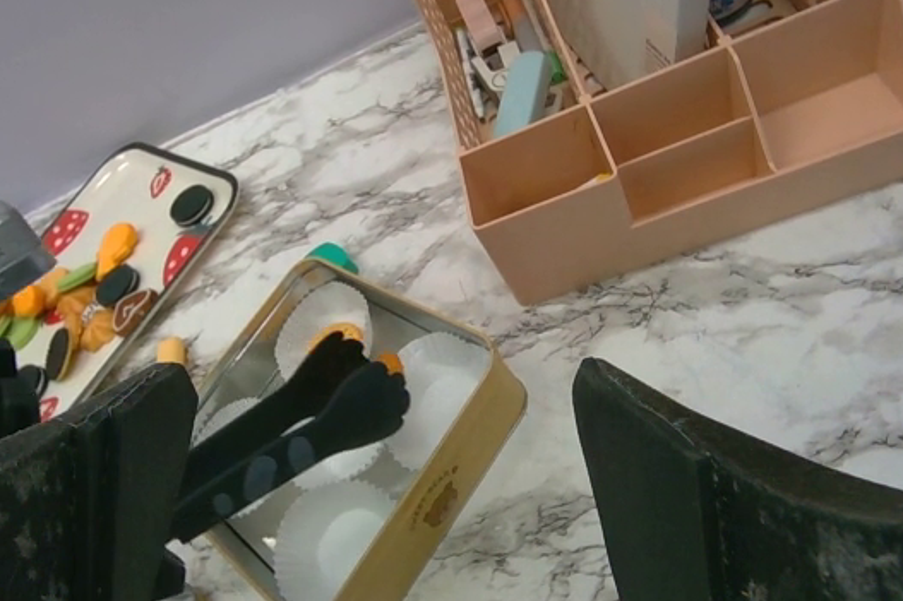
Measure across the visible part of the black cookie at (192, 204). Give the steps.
Physical span ≈ 4.5 cm
Endpoints: (176, 222), (208, 189)
Apparent span = √((208 - 176)² + (222 - 189)²) = 46 px
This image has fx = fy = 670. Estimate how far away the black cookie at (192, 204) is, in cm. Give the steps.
Depth = focal length × physical span / apparent span = 670 × 4.5 / 46 = 65.5 cm
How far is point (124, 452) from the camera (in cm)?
11.4
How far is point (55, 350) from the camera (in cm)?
61.9
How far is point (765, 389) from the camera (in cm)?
34.9
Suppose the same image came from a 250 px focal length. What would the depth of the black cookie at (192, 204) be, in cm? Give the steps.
Depth = focal length × physical span / apparent span = 250 × 4.5 / 46 = 24.5 cm
